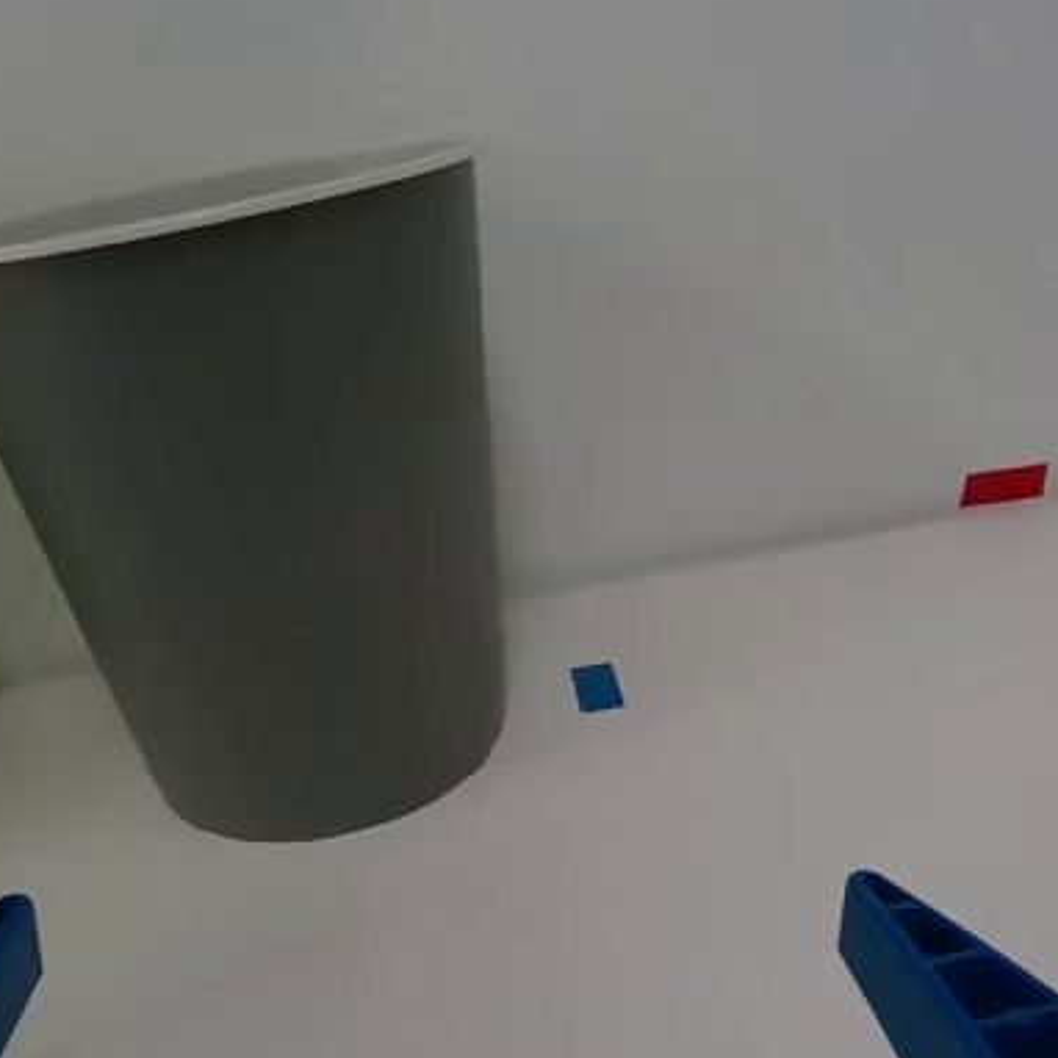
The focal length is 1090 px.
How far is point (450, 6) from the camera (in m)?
0.45
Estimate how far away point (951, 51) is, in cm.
47.4
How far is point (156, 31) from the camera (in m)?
0.45
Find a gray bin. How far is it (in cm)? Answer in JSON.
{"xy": [267, 472], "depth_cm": 33.9}
